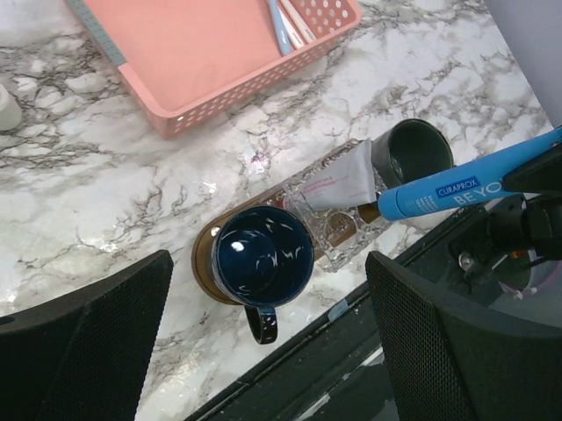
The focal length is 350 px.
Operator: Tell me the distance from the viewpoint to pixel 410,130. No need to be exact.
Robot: roughly 16 in
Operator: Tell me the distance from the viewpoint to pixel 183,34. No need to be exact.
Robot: roughly 17 in
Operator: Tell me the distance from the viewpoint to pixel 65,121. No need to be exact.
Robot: roughly 14 in
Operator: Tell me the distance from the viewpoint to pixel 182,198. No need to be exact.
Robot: roughly 15 in
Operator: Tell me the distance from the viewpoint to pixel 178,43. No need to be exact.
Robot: roughly 17 in
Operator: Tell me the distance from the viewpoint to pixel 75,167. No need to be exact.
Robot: roughly 14 in
